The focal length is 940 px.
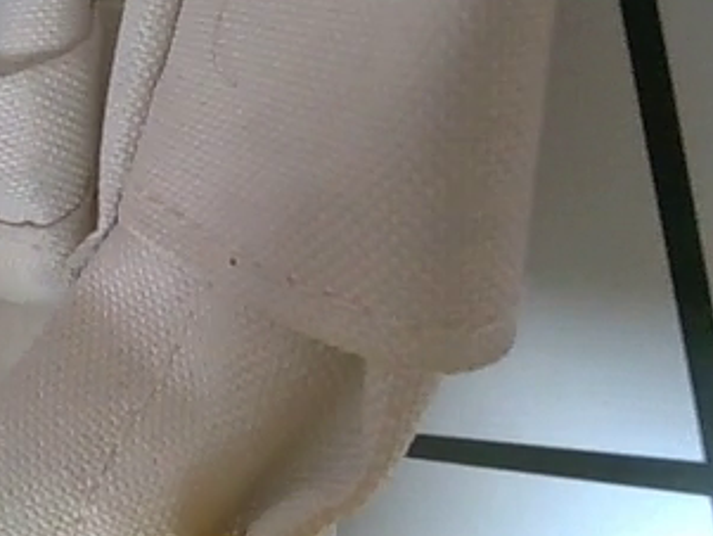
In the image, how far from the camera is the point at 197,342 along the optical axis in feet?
0.294

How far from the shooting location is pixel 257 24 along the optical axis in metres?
0.087

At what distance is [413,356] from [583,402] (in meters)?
0.042

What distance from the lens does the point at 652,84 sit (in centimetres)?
10.1

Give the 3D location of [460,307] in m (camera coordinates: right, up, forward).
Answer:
(0.009, -0.003, 0.082)

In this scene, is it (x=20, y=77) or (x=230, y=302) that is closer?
(x=230, y=302)

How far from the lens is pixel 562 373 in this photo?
0.388 feet

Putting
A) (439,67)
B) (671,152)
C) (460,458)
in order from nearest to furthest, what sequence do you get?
1. (439,67)
2. (671,152)
3. (460,458)

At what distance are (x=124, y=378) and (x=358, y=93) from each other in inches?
1.43

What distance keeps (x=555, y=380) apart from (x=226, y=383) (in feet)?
0.157

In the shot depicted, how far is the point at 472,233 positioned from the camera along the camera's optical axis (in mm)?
81

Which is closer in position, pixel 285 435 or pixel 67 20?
pixel 285 435

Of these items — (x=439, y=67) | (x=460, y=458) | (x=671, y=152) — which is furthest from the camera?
(x=460, y=458)

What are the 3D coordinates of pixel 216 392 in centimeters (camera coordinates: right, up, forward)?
(-1.3, -1.2, 8.9)

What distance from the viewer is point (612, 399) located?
0.378 ft

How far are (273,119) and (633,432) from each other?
0.059 m

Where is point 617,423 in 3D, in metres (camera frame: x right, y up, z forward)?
(0.030, -0.018, 0.116)

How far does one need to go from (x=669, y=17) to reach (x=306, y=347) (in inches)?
1.96

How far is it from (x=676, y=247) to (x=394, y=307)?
0.039 m

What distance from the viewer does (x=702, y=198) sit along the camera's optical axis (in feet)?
0.334

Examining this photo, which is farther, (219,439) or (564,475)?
(564,475)

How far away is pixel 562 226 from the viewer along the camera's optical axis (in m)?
0.113

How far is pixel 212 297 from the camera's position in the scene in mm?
90
